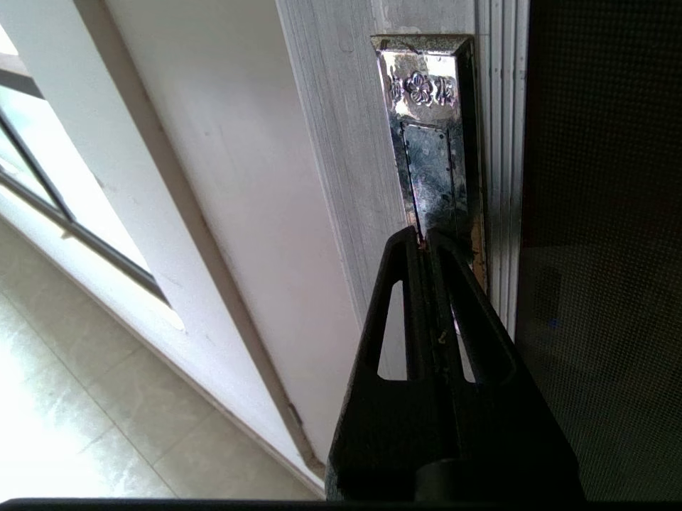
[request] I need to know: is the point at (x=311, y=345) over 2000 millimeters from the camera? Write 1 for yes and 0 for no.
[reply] 0
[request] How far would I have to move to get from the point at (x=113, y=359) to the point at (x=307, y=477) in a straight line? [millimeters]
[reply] 1199 millimeters
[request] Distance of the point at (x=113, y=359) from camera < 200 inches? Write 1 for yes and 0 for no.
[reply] 1
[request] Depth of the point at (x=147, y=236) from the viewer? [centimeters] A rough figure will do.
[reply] 107 centimeters
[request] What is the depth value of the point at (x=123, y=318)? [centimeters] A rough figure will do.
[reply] 226 centimeters
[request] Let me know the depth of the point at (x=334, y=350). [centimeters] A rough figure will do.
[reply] 79 centimeters
